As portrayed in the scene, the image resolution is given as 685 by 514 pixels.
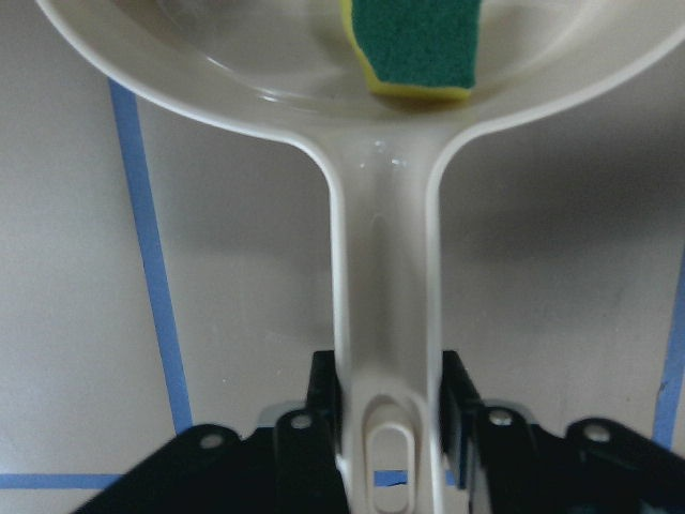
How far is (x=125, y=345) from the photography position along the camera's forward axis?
0.237 metres

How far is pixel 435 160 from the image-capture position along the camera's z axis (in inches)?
5.66

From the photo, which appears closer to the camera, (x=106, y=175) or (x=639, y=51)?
(x=639, y=51)

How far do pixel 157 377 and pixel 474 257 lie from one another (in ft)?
0.525

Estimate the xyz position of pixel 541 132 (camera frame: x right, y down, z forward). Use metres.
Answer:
(0.076, -0.050, 0.201)

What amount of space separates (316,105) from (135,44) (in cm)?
6.6

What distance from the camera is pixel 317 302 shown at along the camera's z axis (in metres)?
0.227

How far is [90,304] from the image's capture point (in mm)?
231

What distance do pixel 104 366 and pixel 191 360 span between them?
0.141 ft

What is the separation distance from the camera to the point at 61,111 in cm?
20.4

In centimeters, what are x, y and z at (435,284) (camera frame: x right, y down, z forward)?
(2.5, 0.9, 14.9)

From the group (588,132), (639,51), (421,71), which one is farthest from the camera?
(588,132)

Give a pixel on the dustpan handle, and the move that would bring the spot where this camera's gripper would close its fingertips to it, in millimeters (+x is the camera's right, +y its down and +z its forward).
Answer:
(383, 268), offset (-1, -35, 0)

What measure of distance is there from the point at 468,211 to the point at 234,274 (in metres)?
0.106

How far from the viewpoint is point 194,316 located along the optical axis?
231 millimetres

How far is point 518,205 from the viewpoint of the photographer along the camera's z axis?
211 millimetres

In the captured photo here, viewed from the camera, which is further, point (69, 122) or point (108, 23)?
point (69, 122)

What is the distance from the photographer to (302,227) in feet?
0.710
